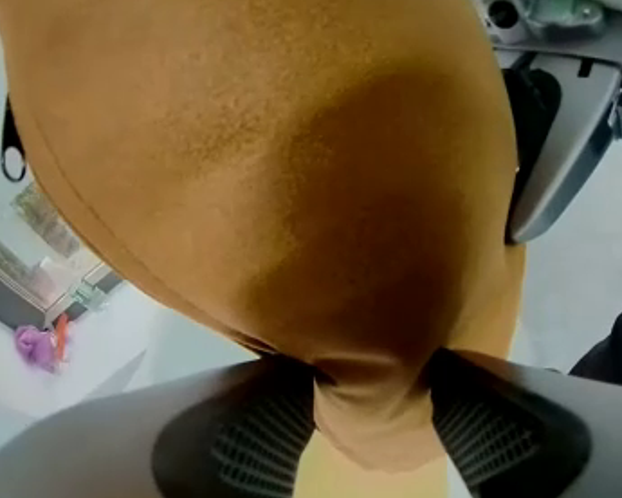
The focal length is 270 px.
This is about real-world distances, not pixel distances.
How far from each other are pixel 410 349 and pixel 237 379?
64 mm

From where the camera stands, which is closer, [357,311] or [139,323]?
[357,311]

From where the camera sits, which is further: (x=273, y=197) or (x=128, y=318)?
(x=128, y=318)

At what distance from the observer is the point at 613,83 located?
0.054 meters

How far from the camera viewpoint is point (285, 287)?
91 mm

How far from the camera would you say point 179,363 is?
1.703 ft

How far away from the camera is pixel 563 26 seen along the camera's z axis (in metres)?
0.066

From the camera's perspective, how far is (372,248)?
87 mm

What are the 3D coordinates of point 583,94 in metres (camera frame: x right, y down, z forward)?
(0.113, -0.065, 0.067)

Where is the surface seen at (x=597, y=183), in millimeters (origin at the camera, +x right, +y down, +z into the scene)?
(1290, -278, 786)

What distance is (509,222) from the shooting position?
0.103 meters

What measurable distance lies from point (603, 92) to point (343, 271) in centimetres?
13.0

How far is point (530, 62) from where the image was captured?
9.1cm

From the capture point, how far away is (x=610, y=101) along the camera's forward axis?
5.8 cm

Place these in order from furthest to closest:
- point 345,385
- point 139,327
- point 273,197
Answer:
point 139,327, point 345,385, point 273,197

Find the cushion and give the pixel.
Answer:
[249, 121]

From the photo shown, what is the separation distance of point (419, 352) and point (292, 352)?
50 millimetres

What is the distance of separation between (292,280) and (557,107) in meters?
0.137
